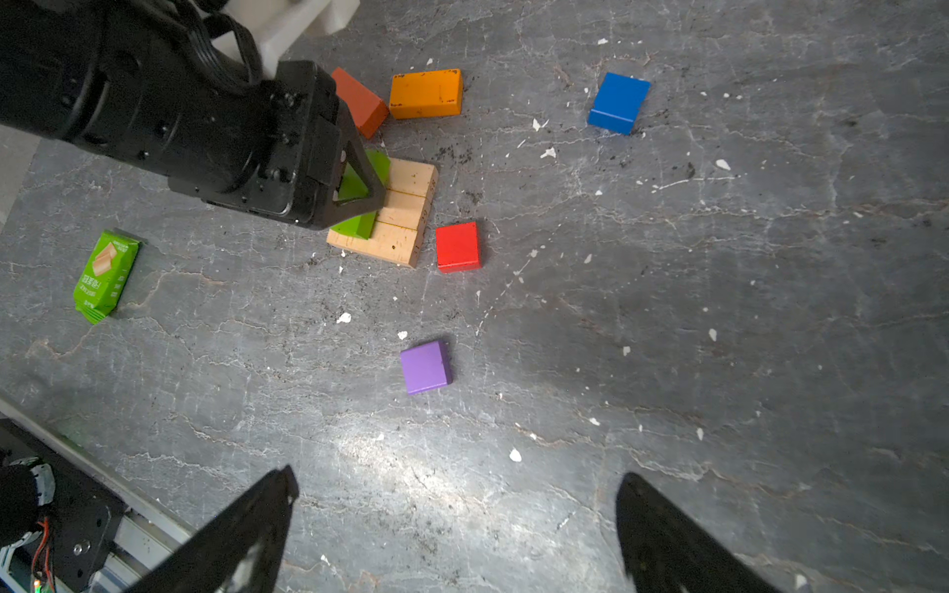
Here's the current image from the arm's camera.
Is the gripper's horizontal pixel coordinate larger or smaller than the red-orange block seen at (367, 107)'s, when x is measured from the right edge of the camera image? -> Smaller
Does a band rising from the image's bottom edge touch the red cube seen at (456, 239) before it touches the red-orange block seen at (367, 107)? -> Yes
